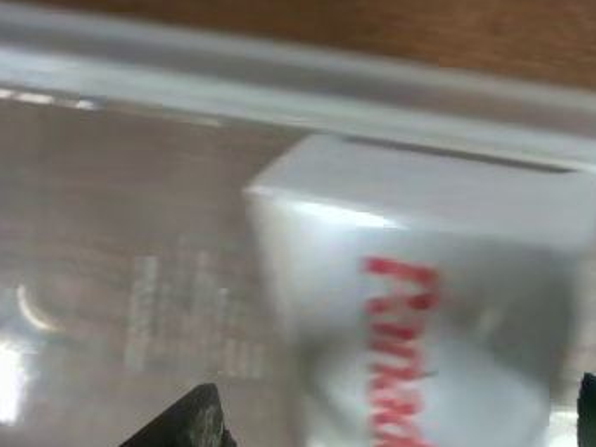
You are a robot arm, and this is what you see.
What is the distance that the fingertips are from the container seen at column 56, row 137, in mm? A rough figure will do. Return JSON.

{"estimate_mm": 123}

